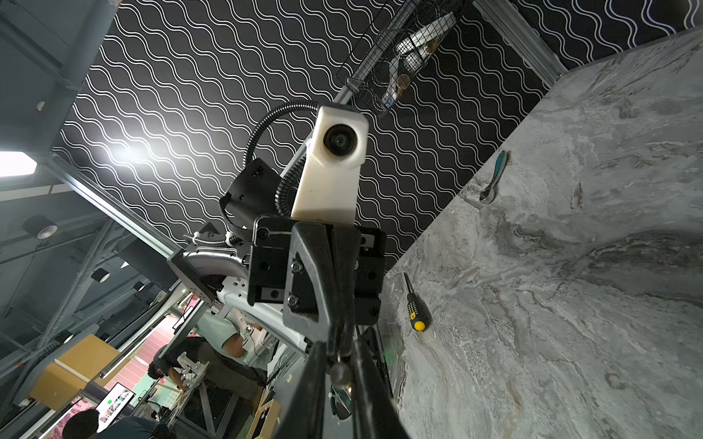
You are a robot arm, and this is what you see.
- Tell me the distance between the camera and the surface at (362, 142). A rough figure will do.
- Approximately 18 cm.
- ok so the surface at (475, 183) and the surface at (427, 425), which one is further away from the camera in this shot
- The surface at (475, 183).
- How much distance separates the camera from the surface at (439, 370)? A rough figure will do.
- Approximately 38 cm.
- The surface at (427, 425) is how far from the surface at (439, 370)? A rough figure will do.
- Approximately 7 cm.
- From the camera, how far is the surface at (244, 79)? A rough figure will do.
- Approximately 65 cm.
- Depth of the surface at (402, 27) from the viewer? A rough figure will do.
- Approximately 60 cm.
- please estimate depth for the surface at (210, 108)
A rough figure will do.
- Approximately 67 cm.
